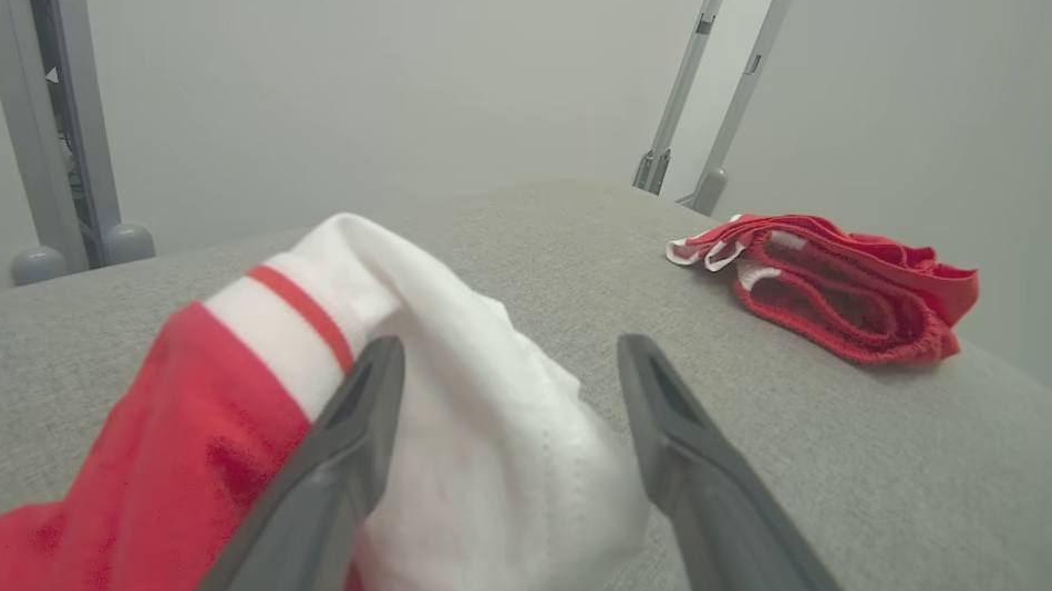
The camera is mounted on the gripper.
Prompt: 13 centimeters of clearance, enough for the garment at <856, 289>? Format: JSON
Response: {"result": true}

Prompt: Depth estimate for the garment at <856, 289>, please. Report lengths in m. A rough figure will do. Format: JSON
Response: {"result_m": 0.30}

